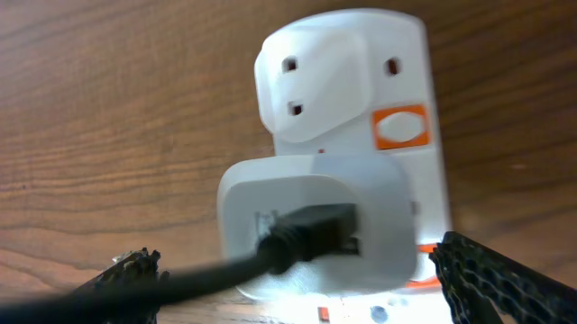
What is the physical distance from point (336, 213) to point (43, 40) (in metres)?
0.272

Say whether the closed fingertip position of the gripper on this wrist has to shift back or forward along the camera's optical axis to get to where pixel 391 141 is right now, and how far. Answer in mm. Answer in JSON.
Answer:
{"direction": "forward", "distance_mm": 18}

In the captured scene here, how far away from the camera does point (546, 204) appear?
11.6cm

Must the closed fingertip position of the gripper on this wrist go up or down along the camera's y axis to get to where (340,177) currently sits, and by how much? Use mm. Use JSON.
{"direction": "up", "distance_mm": 30}

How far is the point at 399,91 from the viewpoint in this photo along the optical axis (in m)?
0.111

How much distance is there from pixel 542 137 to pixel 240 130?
0.137 m

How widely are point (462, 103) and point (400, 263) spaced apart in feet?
0.263

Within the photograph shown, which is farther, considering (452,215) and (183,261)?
(183,261)

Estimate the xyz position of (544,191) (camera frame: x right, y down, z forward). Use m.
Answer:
(0.104, 0.012, 0.116)

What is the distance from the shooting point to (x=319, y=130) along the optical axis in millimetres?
118

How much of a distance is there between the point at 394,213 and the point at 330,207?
0.061ft

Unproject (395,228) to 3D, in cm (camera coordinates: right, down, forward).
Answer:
(3.1, 1.9, 8.2)

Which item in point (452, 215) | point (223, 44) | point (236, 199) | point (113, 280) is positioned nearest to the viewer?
point (113, 280)

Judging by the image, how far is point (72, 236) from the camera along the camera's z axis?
0.219 metres

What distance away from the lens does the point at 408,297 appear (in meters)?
0.112

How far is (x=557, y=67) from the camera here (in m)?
0.113

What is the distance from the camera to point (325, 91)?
0.116 metres

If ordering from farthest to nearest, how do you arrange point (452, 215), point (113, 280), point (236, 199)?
point (452, 215), point (236, 199), point (113, 280)

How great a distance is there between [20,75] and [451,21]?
30.7 centimetres

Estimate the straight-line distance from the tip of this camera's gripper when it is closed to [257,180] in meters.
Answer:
0.030

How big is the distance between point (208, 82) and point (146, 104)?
49 mm

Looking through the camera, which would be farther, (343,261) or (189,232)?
(189,232)

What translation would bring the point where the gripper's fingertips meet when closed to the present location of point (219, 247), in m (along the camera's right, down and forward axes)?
(-0.039, 0.017, 0.077)

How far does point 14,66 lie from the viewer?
237 mm

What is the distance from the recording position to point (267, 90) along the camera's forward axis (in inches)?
4.93

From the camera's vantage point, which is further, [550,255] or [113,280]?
[550,255]

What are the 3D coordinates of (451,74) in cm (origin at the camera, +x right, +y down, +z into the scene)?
(7.2, -3.7, 12.6)
